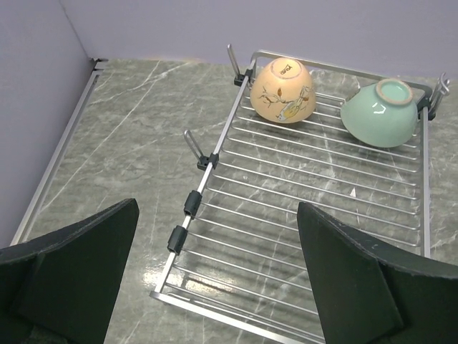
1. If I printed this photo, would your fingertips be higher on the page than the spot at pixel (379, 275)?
Yep.
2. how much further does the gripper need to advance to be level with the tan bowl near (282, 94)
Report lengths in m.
0.289
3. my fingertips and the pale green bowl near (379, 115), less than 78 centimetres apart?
Yep.
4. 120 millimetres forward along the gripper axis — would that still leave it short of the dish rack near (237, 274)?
Nope.
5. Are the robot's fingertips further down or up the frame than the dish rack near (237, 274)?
Up.
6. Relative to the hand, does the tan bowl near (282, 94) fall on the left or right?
right
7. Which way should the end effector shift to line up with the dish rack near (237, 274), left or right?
right
